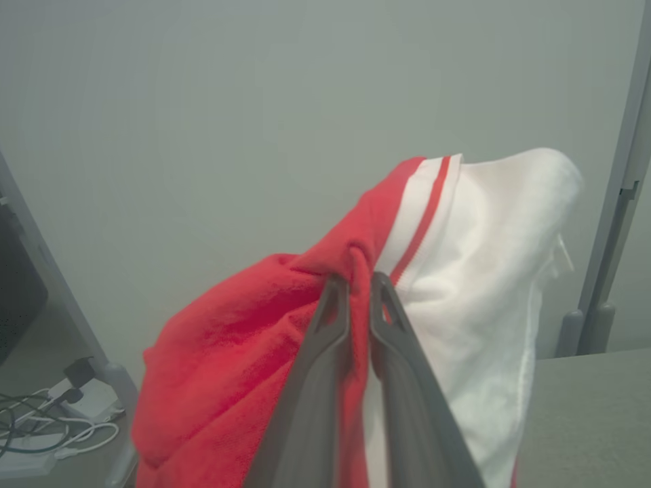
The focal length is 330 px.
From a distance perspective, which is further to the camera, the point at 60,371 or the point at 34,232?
the point at 60,371

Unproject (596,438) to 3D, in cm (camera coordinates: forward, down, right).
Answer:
(25.8, 17.6, 24.2)

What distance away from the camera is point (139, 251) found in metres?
0.57

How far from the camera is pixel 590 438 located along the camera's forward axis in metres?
0.26

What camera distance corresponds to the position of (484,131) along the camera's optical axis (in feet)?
1.57

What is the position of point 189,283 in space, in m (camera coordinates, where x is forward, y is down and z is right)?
(0.595, 0.069, -0.231)

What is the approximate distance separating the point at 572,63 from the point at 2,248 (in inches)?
73.15

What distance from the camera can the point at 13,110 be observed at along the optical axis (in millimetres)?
480

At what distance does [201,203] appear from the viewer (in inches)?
21.03

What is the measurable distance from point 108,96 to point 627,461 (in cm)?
69.9

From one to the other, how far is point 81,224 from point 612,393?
0.74 m

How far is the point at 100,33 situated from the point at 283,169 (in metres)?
0.27

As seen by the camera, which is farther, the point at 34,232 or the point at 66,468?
the point at 66,468

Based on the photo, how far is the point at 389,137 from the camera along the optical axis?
0.49 metres

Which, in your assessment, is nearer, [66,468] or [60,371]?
[66,468]

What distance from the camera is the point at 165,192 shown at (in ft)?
1.73

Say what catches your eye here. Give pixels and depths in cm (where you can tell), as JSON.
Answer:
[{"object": "garment", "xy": [487, 272]}, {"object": "power strip", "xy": [25, 458], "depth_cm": 78.0}]

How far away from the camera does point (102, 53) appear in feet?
1.48
